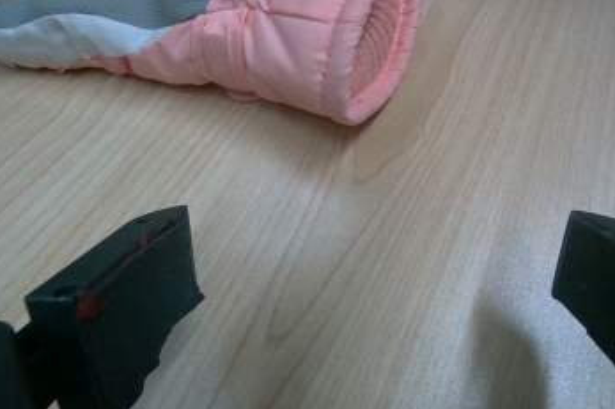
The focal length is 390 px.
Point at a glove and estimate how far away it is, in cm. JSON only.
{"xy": [311, 54], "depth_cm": 11.8}
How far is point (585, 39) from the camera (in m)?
0.168
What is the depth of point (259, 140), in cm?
14.5
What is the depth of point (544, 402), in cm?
9.6
